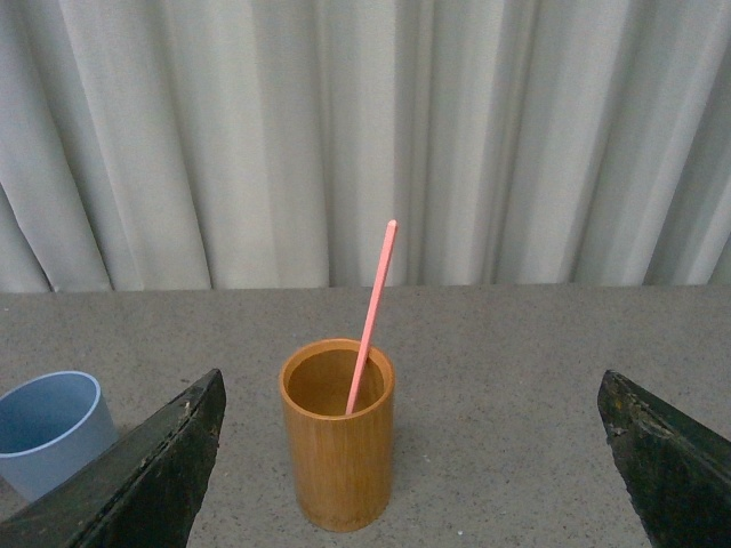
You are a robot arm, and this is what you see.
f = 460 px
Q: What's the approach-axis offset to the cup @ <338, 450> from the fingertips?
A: 12.6 centimeters
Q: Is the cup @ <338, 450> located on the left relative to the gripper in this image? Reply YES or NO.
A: YES
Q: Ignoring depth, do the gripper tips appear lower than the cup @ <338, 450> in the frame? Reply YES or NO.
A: NO
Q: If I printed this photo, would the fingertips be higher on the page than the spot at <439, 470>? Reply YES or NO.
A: YES
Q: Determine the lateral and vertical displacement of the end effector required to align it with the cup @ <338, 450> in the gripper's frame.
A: left by 2.6 centimeters / down by 17.7 centimeters
